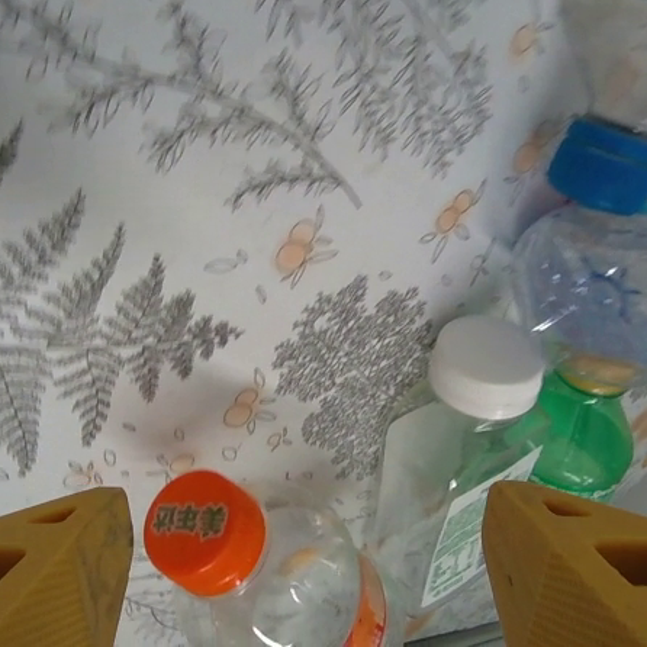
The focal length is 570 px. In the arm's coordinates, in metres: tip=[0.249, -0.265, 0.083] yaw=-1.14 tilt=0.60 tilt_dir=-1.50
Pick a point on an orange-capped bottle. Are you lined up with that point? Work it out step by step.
Orange-capped bottle: at (203, 534)
Where the gripper would land if it went straight down: (146, 289)
Offset right in the image: about -0.009 m (measured parallel to the ground, though from here the point appears right of the landing spot)
Offset up in the image: about -0.054 m
Image right, in the arm's axes = (cos(yaw), sin(yaw)) = (cos(-1.14), sin(-1.14)) = (0.418, -0.909)
Image up, in the arm's axes = (-sin(yaw), cos(yaw)) = (0.909, 0.418)
Move = offset right * image right + offset up * image up = -0.009 * (0.418, -0.909) + (-0.054) * (0.909, 0.418) = (-0.053, -0.014) m
Target = tip + move = (0.249, -0.265) + (-0.053, -0.014) = (0.196, -0.279) m
Distance to move = sqrt((-0.053)^2 + (-0.014)^2) = 0.055 m
Lined up (within 0.02 m)? 0.055 >= 0.02, so no
